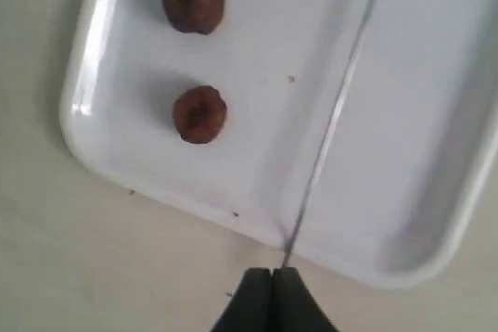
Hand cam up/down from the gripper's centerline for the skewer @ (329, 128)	Up
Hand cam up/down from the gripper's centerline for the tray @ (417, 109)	Up
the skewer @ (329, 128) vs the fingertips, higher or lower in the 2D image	Higher
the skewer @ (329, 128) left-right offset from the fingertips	2.9 centimetres to the right
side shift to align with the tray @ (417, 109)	6.7 centimetres to the right
